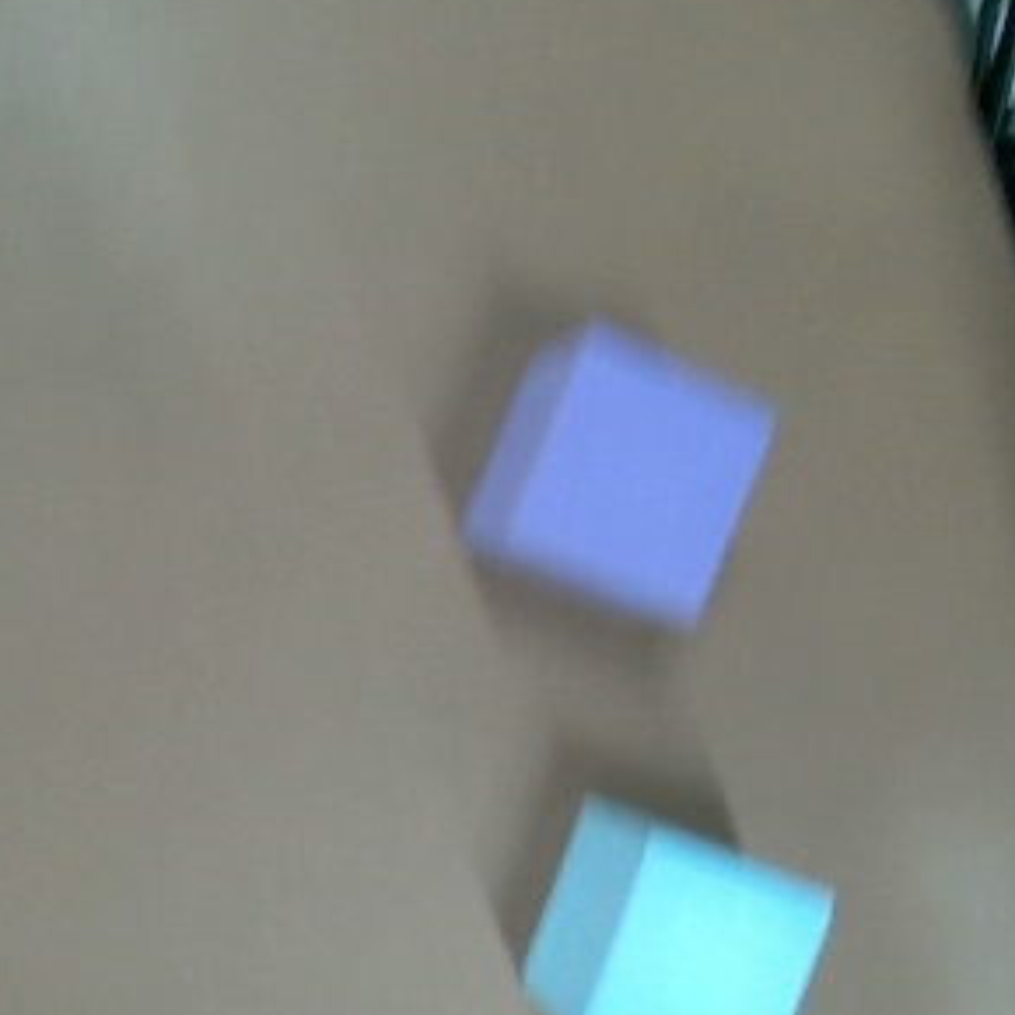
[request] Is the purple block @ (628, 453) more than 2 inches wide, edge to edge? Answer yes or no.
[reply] yes
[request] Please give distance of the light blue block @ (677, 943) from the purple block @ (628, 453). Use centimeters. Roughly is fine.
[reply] Somewhere around 14 centimeters.
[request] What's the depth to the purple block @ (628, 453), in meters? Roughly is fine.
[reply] 0.37 meters, roughly.
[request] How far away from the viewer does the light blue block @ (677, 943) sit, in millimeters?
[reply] Its depth is about 380 millimeters.
